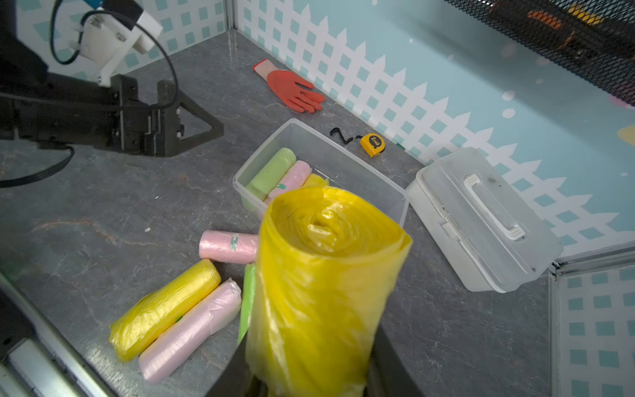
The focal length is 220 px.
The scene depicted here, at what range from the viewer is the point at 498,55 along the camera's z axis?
1.480 feet

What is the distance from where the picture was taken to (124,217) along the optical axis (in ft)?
1.283

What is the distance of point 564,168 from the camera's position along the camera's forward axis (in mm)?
500

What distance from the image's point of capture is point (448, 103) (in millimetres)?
553

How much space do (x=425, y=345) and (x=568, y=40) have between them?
0.479m

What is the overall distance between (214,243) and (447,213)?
0.461 metres

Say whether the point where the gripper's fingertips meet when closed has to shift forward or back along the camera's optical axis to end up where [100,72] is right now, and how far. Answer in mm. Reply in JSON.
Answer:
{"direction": "forward", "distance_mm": 124}

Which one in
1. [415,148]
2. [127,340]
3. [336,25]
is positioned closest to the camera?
[127,340]

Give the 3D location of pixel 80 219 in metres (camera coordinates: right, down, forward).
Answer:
(-0.392, 0.043, 0.374)

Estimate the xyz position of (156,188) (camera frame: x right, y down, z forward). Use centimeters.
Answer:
(-30.2, -0.8, 42.9)

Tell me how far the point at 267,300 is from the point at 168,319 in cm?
34.0

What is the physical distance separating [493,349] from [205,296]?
554 mm

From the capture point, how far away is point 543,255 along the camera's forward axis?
1.328ft

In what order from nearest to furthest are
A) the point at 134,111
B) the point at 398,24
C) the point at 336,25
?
the point at 134,111 < the point at 398,24 < the point at 336,25

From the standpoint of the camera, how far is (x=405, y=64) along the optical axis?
1.812 ft

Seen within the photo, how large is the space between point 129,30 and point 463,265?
25.06 inches

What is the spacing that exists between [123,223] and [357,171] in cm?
44.6

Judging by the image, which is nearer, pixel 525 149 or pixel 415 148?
pixel 525 149

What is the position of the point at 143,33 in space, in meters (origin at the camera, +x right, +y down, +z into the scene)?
(-0.174, -0.151, 0.227)

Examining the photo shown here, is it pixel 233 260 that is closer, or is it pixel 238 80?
pixel 233 260

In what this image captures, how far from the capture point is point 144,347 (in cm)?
29.8

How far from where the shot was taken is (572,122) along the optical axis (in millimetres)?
448

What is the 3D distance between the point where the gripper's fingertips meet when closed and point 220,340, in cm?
33.2

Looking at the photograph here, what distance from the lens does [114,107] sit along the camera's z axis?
0.675 ft

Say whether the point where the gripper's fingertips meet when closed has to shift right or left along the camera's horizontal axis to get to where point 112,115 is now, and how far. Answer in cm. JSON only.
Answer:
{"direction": "left", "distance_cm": 19.4}

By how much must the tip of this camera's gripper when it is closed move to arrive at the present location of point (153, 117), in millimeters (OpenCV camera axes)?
(-157, -119, 123)

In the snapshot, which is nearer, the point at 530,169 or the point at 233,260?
the point at 233,260
